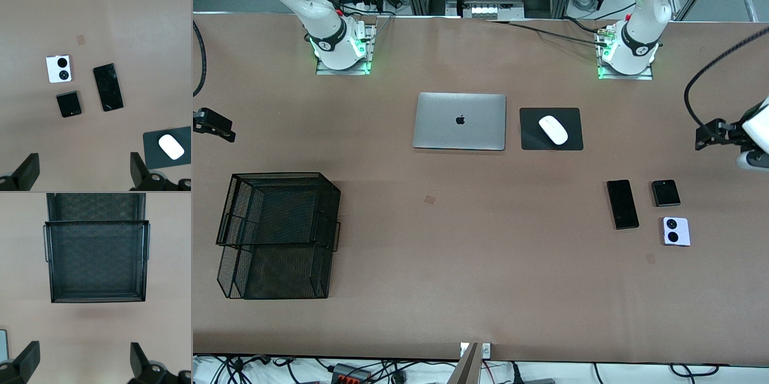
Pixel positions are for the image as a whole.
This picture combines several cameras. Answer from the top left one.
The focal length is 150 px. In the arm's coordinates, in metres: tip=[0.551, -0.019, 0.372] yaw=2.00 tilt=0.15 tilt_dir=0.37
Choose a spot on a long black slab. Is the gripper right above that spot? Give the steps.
Long black slab: pixel (107, 86)
Spot straight below the gripper: (92, 89)
Gap right in the picture ≈ 0.052 m
Gap up in the picture ≈ 0.009 m
Picture right, in the arm's axes = (cos(yaw), sin(yaw)) = (cos(2.00), sin(2.00)) = (-0.416, 0.909)
Picture up, in the arm's axes = (-sin(yaw), cos(yaw)) = (-0.909, -0.416)
Move = gap right * picture right + gap up * picture up = 0.052 * (-0.416, 0.909) + 0.009 * (-0.909, -0.416) = (-0.030, 0.044) m
Goal = tip + move = (0.551, -0.019) + (-0.030, 0.044) = (0.521, 0.025) m
Distance to move = sqrt((-0.030)^2 + 0.044^2) = 0.053 m
Lined up (within 0.02 m)? 0.053 >= 0.02, so no
